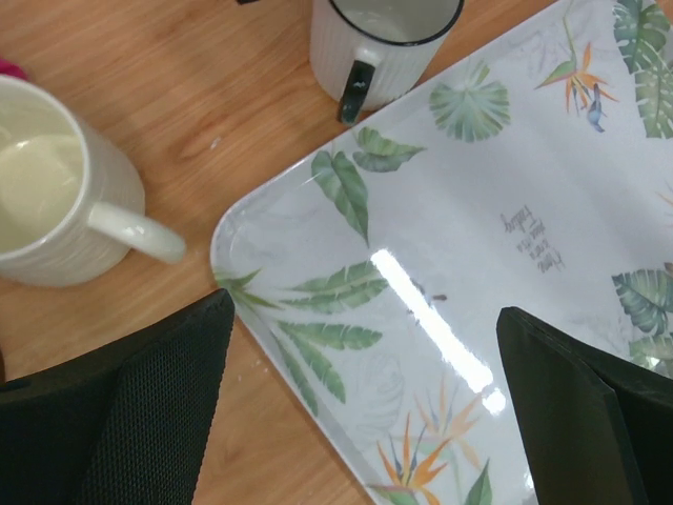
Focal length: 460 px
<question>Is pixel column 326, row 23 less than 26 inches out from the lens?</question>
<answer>yes</answer>
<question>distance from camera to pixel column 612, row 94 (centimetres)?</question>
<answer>38.1 centimetres</answer>
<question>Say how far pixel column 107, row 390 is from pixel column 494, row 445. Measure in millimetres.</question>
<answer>310 millimetres</answer>
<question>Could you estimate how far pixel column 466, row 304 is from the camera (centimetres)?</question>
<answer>33.4 centimetres</answer>
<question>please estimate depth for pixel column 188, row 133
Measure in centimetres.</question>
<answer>33.0 centimetres</answer>
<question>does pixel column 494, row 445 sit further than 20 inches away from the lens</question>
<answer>no</answer>
